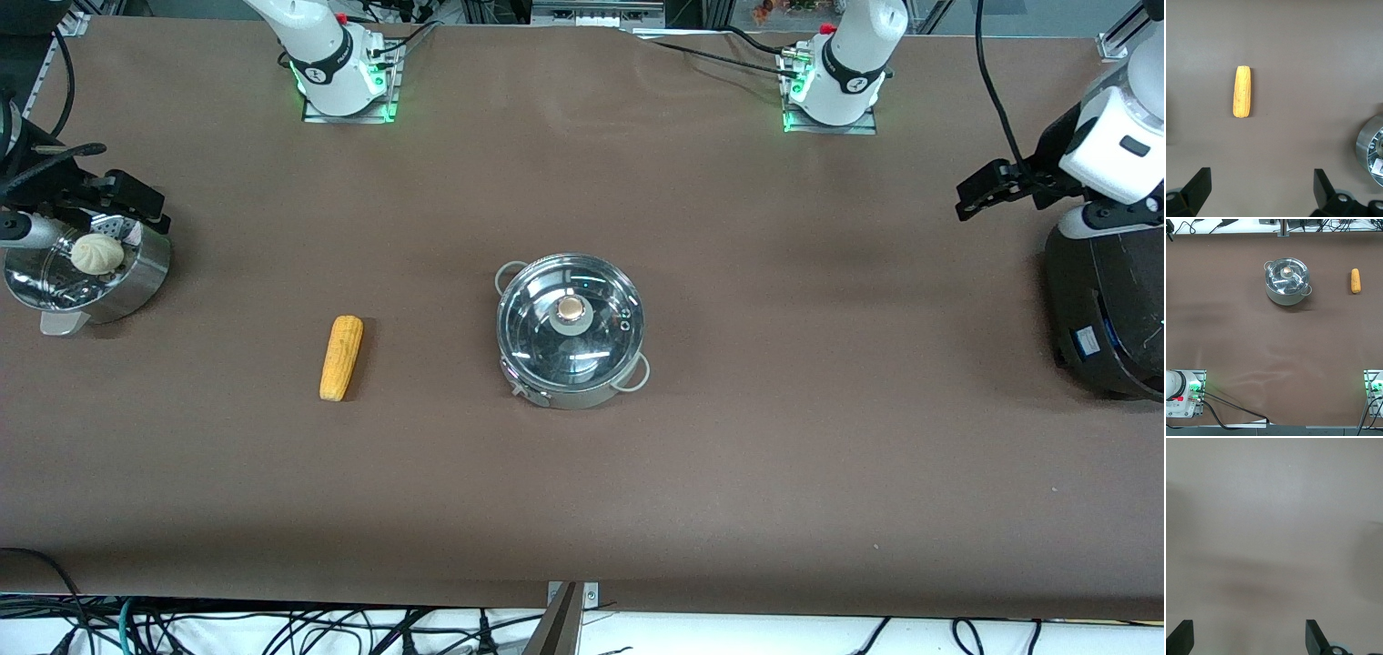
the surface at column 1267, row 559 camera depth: 0.586 meters
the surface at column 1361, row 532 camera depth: 0.583 meters
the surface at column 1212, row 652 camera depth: 0.624 meters
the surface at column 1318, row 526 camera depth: 0.577 meters
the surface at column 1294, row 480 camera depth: 0.555 meters
